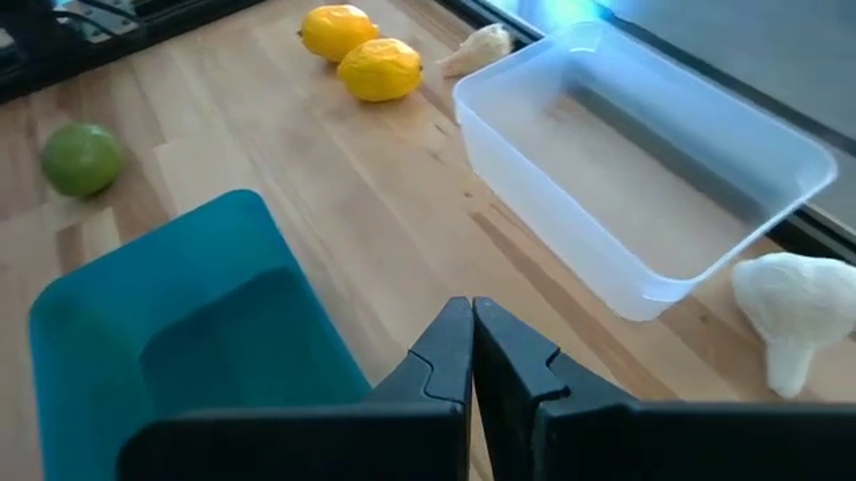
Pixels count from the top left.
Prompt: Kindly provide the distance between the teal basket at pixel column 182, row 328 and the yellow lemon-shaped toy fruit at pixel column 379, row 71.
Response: roughly 23.8 centimetres

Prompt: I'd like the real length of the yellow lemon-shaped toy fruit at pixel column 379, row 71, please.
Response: I'd guess 6.9 centimetres.

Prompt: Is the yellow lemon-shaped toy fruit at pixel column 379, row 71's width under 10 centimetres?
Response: yes

